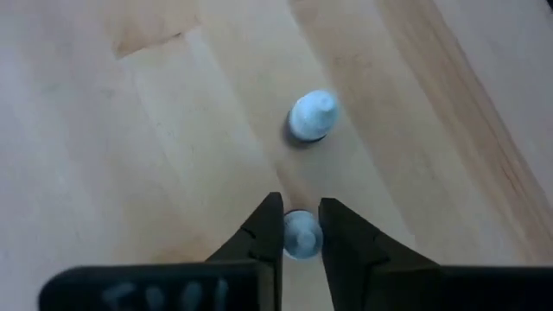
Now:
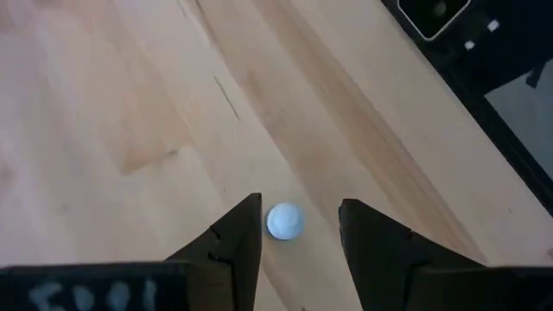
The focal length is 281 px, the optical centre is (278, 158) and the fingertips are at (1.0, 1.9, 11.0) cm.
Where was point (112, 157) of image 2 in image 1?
[107, 34]
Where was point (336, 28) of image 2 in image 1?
out of view
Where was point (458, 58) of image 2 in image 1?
out of view
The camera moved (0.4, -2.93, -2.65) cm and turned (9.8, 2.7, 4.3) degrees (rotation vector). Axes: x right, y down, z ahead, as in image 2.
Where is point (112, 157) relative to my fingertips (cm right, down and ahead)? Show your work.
Match in image 1: (107, 34)
Lens distortion: small
Without the rotation = (107, 34) rotated by (-9.8, -2.7, -4.3) degrees = (91, 98)
Parallax in y = 98 − 157 = -59 px
Pixels from centre = 98 − 158 = -60 px
Depth = (focal length × move down − pixels from centre × move ahead) ÷ parallax = (281 × (-2.93) − (-60) × (-2.65)) ÷ (-59) = (-823.33 − 159) ÷ (-59) = -982.33 ÷ (-59) = 16.6 cm
Right of the camera = (x − centre x) × depth ÷ focal length = (112 − 278) × 16.6 ÷ 281 = -9.8 cm
Down from the camera = (y − centre y) × depth ÷ focal length = (157 − 158) × 16.6 ÷ 281 = -0.1 cm
Offset = (right, down, depth) − fingertips = (-9.8, -0.1, 16.6) − (1.0, 1.9, 11.0) = (-10.8, -2.0, 5.6) cm
Is that point where the fingertips would close? no
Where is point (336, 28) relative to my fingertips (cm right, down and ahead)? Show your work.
Match in image 1: out of view, so can't triangulate
Depth by eye ≈ 21.4 cm
Right of the camera = (x − centre x) × depth ÷ focal length = (336 − 278) × 21.4 ÷ 281 = 4.4 cm
Down from the camera = (y − centre y) × depth ÷ focal length = (28 − 158) × 21.4 ÷ 281 = -9.9 cm
Offset = (right, down, depth) − fingertips = (4.4, -9.9, 21.4) − (1.0, 1.9, 11.0) = (3.4, -11.8, 10.4) cm
Is that point where the fingertips would close? no
